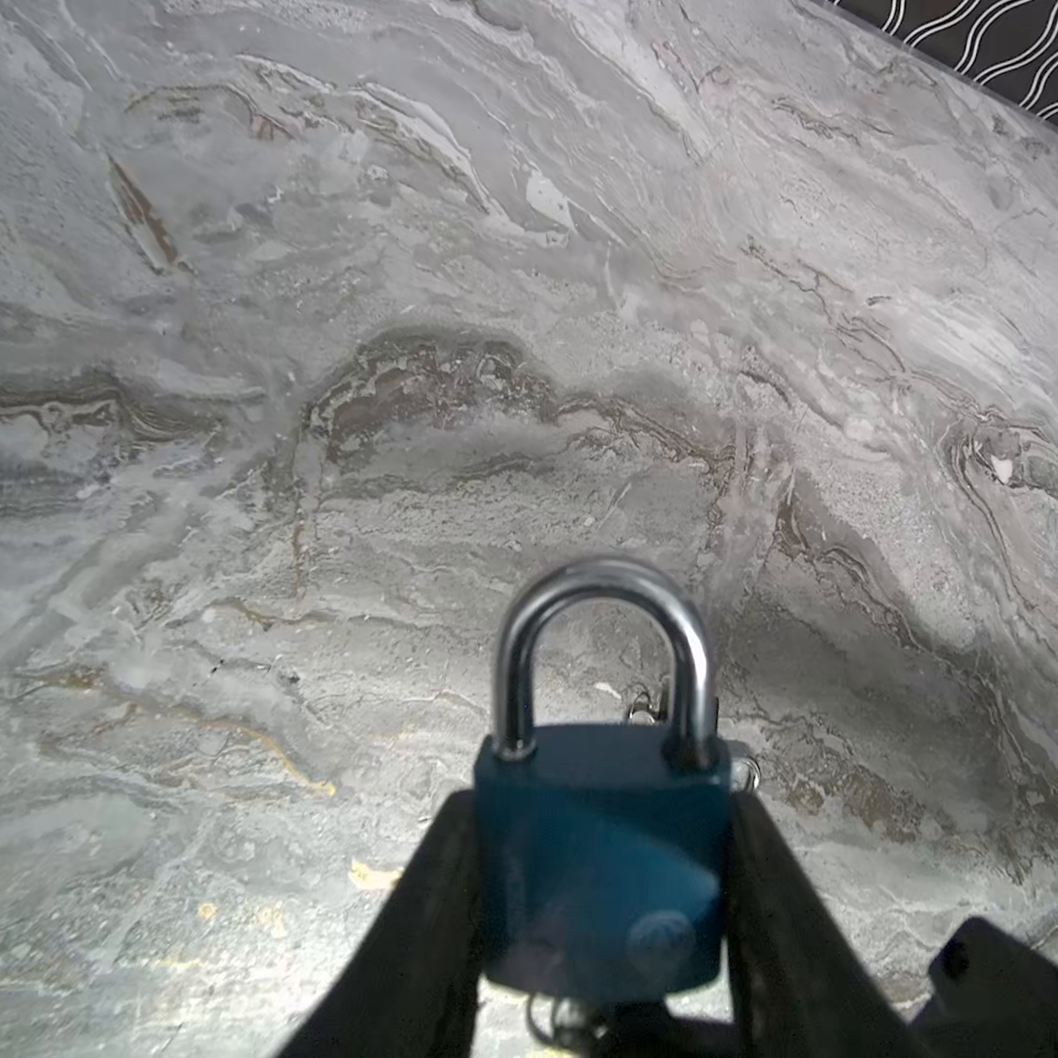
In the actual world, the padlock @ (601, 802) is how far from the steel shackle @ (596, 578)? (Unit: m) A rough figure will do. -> 0.03 meters
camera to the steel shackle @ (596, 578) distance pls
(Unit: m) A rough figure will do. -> 0.08 meters
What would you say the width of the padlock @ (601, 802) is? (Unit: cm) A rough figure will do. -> 4 centimeters
